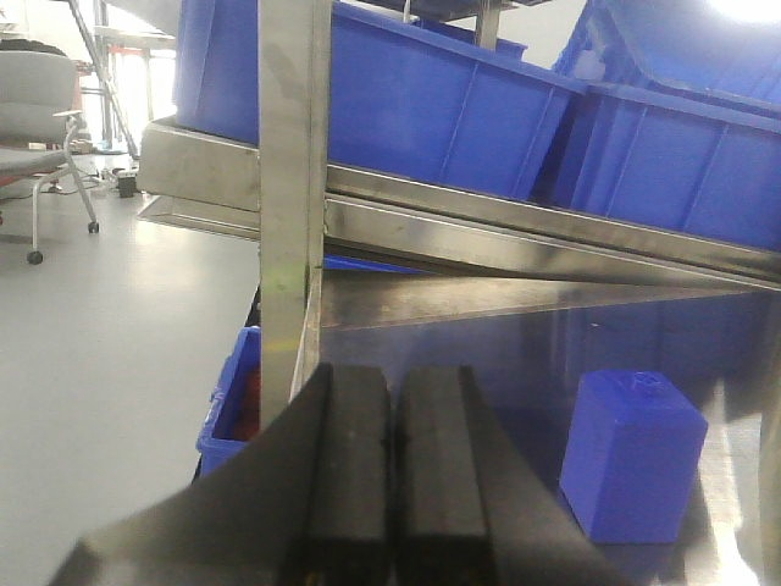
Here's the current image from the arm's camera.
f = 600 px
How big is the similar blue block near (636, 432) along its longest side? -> Around 8.4cm.
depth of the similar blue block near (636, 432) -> Around 27.9cm.
